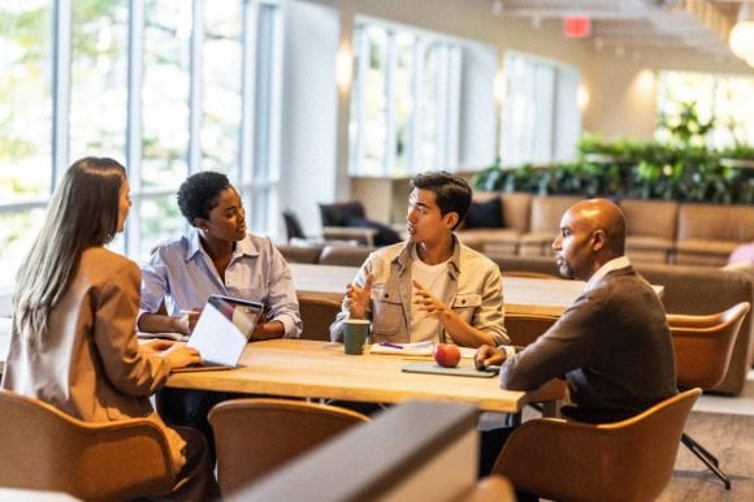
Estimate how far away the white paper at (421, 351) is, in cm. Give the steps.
Edge pixels: (369, 347), (476, 351)
Physical size ≈ 33.5 cm
Size in the image = √((476 − 369)² + (351 − 347)²) = 107 px
Focal length ≈ 1360 px
Distance = focal length × physical size / size in the image = 1360 × 33.5 / 107 = 425.8 cm
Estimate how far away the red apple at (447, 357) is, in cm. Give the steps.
Edge pixels: (434, 355), (461, 355)
Physical size ≈ 7.8 cm
Size in the image = 461 − 434 = 27 px
Distance = focal length × physical size / size in the image = 1360 × 7.8 / 27 = 392.9 cm
